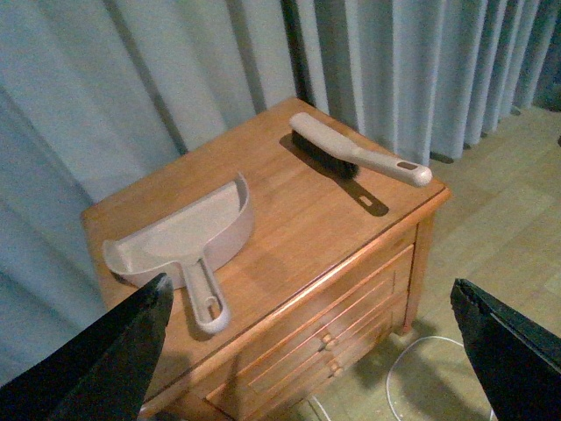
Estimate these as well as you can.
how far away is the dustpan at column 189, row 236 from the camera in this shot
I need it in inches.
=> It's 20.3in away.
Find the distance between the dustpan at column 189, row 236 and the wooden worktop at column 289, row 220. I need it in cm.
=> About 15.1cm apart.
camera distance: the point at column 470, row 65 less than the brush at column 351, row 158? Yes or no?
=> No.
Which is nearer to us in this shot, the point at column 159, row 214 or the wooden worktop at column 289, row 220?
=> The wooden worktop at column 289, row 220 is closer to the camera.
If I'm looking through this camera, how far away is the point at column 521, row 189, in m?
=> I'd say 1.064m.
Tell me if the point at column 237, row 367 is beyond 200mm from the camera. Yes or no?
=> Yes.
